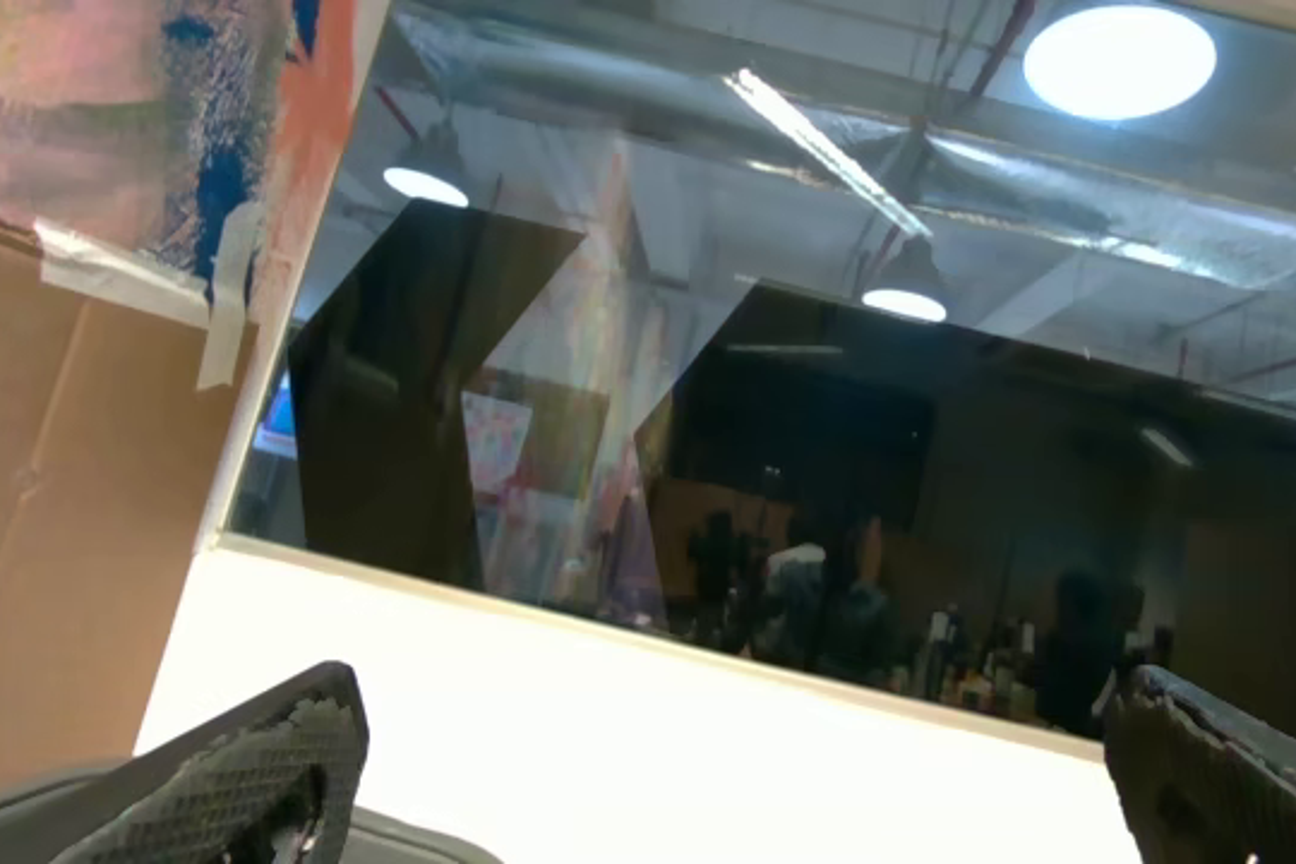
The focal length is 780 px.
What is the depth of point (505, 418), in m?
0.89
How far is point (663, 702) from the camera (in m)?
0.82
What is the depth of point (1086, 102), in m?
0.92
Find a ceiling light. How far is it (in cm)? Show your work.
Pixel: (1124, 58)
Edges: (1026, 62), (1215, 62)
Span in the image = 1215 - 1026 = 189 px
True span ≈ 22.8 cm
Depth = focal length · true span / span in the image = 780 · 22.8 / 189 = 94.1 cm
